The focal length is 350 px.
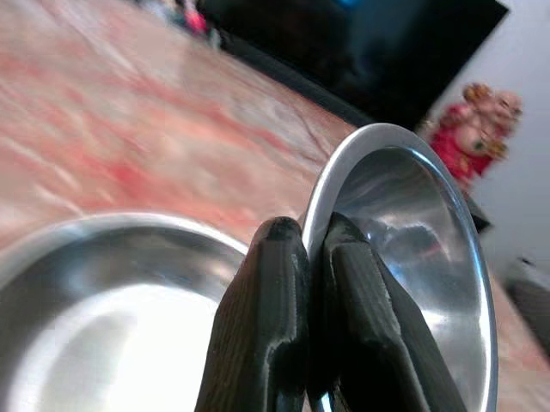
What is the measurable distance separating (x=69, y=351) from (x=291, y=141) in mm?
467

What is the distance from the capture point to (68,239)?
0.17 meters

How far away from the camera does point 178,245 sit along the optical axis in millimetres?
212

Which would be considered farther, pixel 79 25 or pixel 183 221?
pixel 79 25

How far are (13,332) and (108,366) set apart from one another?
0.04m

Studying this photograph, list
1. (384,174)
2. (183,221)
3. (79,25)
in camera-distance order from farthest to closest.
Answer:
(79,25), (183,221), (384,174)

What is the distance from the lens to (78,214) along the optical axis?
0.791ft

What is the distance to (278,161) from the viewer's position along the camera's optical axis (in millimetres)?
485

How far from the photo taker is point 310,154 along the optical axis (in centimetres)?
57.1

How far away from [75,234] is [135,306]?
5.0 cm

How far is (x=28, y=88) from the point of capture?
0.33 m

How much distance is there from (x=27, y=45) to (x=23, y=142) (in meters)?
0.21

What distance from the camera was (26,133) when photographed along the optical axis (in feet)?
0.92

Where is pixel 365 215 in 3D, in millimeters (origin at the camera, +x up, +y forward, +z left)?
(-4, 148, -37)

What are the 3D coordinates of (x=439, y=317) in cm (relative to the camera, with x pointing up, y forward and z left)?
(-5.3, 16.4, -7.6)

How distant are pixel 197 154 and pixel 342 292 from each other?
0.35 m

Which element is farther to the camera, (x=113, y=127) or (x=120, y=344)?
(x=113, y=127)

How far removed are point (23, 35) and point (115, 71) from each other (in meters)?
0.10

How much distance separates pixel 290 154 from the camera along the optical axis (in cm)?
52.6

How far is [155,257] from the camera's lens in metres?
0.20

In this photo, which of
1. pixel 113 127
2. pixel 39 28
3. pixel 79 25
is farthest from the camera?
pixel 79 25

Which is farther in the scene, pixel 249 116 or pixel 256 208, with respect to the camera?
pixel 249 116

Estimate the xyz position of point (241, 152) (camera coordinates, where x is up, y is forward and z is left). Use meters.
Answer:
(0.069, 0.450, 0.047)
